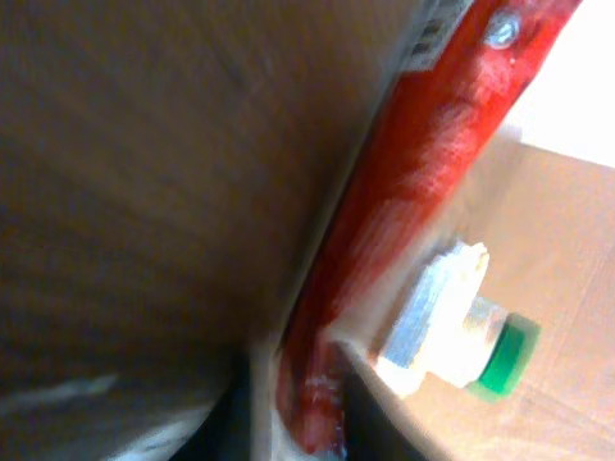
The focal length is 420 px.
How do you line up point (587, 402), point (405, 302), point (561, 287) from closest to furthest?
point (405, 302), point (587, 402), point (561, 287)

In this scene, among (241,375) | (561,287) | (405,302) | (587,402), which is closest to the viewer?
(241,375)

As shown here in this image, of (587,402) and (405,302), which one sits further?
(587,402)

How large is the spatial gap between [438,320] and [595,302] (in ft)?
1.828

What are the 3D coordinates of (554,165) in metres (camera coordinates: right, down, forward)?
(0.426, -0.112, 0.738)

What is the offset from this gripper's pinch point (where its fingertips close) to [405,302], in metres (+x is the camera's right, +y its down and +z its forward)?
(0.062, 0.008, 0.153)

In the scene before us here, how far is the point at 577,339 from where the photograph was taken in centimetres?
65.1

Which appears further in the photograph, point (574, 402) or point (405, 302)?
point (574, 402)

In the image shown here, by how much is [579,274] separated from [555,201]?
0.127 meters

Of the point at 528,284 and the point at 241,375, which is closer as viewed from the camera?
the point at 241,375

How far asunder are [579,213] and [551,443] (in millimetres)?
362

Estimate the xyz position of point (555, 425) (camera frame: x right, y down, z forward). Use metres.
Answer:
(0.363, 0.287, 0.626)

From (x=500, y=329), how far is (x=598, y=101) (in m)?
0.523

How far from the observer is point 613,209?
0.692 meters

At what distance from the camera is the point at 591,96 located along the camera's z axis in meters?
0.657

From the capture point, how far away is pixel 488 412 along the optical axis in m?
0.654

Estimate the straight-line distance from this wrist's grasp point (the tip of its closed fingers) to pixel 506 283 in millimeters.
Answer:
694

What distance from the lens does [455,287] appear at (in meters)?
0.257

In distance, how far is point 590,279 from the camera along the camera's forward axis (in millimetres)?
671

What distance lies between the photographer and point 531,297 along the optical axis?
68.6 cm

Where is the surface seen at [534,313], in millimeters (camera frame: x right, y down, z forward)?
(361, 131, 678)

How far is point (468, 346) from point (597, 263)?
0.482 meters

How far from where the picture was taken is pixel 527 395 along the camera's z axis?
0.648 meters

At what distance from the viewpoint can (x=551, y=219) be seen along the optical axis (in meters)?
0.713

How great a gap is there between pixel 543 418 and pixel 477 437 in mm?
100
